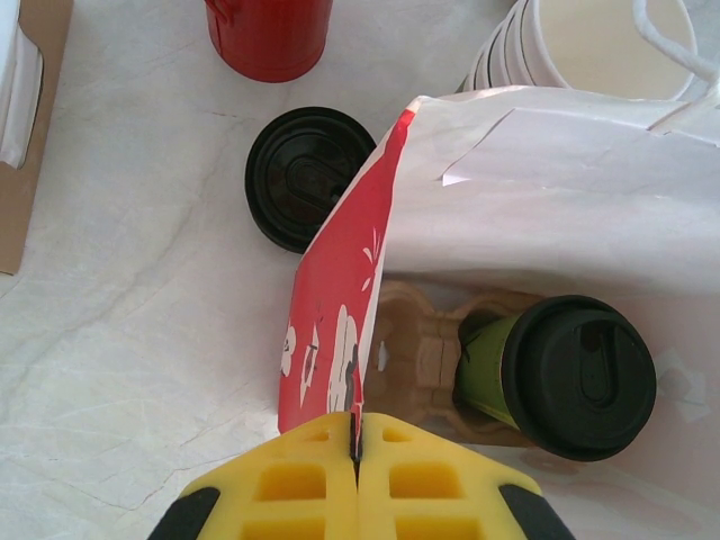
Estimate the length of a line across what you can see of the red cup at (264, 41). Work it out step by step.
Actual size ≈ 8.4 cm
Opposite edges: (212, 41), (325, 41)
Apparent size = 325 - 212 = 113 px
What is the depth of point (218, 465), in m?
0.306
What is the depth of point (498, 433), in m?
0.299
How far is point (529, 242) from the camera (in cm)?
21.1
